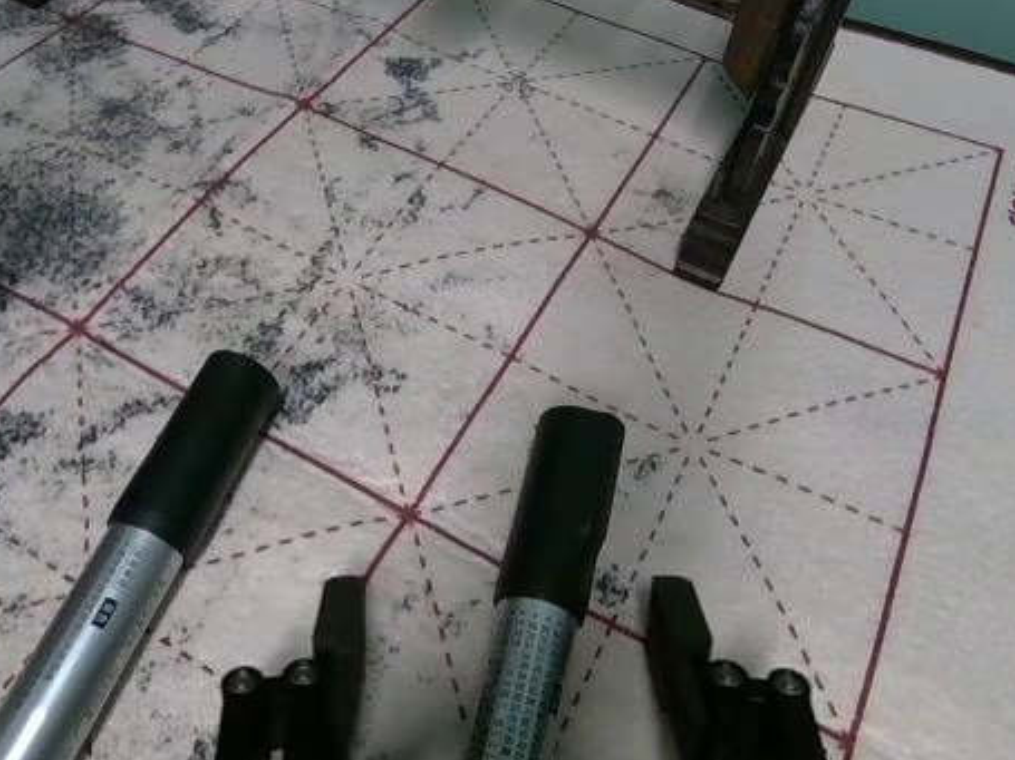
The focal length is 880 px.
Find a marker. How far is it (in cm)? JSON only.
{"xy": [168, 511], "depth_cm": 18.1}
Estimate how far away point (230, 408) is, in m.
0.196
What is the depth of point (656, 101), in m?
0.287
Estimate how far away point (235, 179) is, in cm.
25.6
